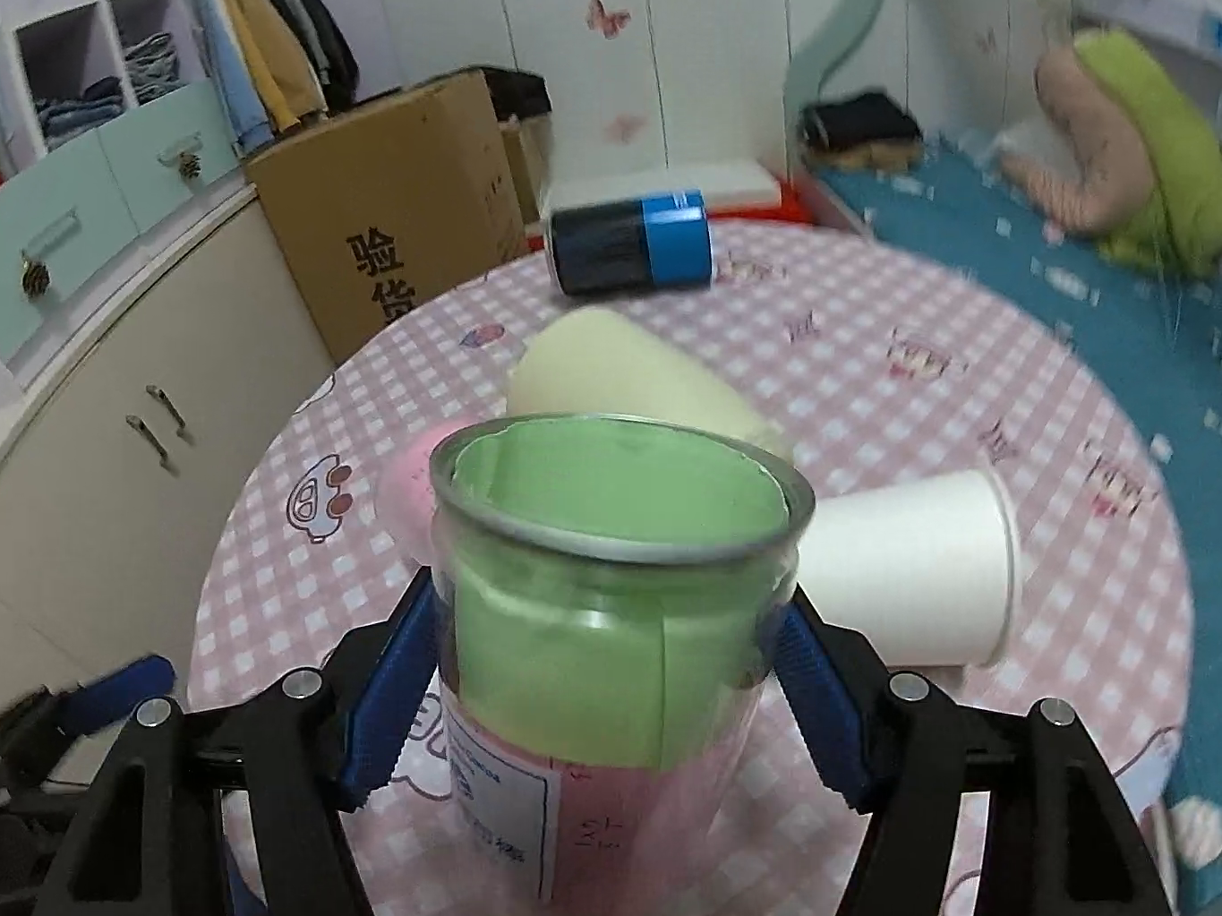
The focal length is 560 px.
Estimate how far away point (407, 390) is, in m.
0.35
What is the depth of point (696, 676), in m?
0.09
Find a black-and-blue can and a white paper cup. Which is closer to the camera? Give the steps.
Black-and-blue can: at (653, 243), depth ≈ 34.9 cm
White paper cup: at (916, 566), depth ≈ 13.5 cm
Depths: 13.5 < 34.9
Closer to the camera: white paper cup
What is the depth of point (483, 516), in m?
0.09
